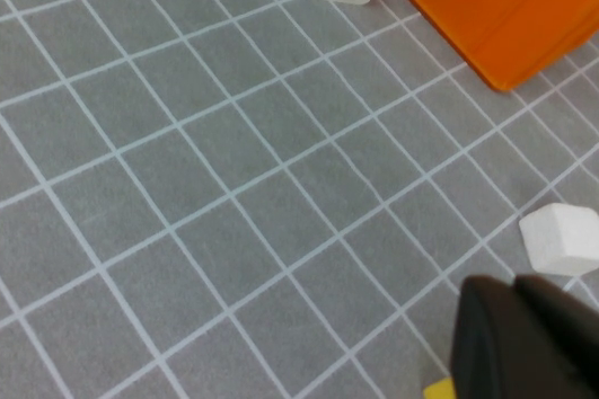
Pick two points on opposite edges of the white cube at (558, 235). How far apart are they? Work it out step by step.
Physical span ~ 4.2 cm
Edge pixels: (558, 203), (558, 275)
Span in the image = 275 - 203 = 72 px
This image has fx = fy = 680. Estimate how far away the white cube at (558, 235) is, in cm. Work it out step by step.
Depth = focal length * physical span / span in the image = 680 * 4.2 / 72 = 39.7 cm
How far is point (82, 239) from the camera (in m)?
0.315
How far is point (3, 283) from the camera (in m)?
0.293
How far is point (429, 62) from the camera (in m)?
0.465
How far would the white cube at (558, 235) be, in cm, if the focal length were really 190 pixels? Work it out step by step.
Depth = focal length * physical span / span in the image = 190 * 4.2 / 72 = 11.1 cm
